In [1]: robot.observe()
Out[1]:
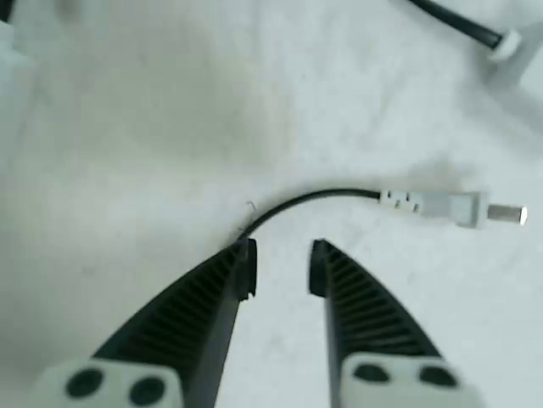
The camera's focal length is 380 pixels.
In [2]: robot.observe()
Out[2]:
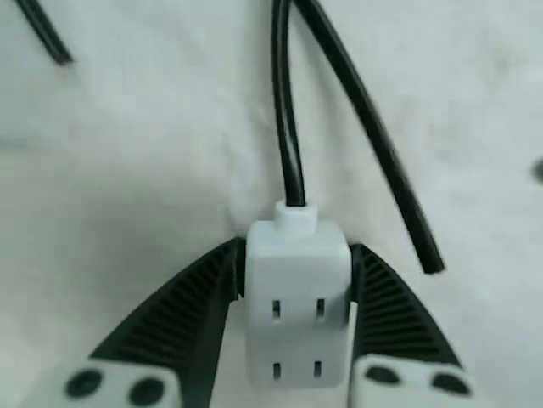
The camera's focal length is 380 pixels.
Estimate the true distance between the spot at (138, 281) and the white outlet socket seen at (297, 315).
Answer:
approximately 6.6 centimeters
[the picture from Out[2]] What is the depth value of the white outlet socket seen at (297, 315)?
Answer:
approximately 12.2 centimeters
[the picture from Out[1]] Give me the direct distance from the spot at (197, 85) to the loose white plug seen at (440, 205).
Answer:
approximately 10.6 centimeters
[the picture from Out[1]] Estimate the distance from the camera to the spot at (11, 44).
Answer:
approximately 14.4 centimeters
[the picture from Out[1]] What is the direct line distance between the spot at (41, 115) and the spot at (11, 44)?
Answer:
approximately 2.8 centimeters
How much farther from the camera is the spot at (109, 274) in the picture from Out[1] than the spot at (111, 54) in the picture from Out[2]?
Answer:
5.3 centimeters
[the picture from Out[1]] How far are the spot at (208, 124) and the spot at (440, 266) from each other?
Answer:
approximately 12.0 centimeters
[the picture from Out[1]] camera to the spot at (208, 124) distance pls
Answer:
approximately 15.4 centimeters
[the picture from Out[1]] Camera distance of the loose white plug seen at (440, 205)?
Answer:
approximately 15.0 centimeters
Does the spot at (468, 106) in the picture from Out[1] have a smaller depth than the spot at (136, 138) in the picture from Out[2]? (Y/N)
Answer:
N
